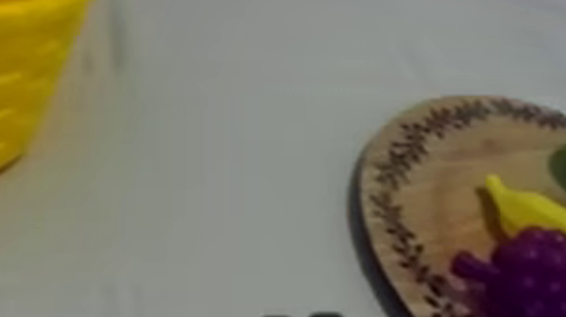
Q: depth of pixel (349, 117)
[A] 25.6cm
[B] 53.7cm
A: B
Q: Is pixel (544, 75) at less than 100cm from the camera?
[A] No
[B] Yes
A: B
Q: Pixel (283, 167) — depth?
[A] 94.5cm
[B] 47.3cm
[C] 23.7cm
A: B
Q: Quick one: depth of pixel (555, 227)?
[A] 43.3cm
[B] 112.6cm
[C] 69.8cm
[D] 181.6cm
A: A
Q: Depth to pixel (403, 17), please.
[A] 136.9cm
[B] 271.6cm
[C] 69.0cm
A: C
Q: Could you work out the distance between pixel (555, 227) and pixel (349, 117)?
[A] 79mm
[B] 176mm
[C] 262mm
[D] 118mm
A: B
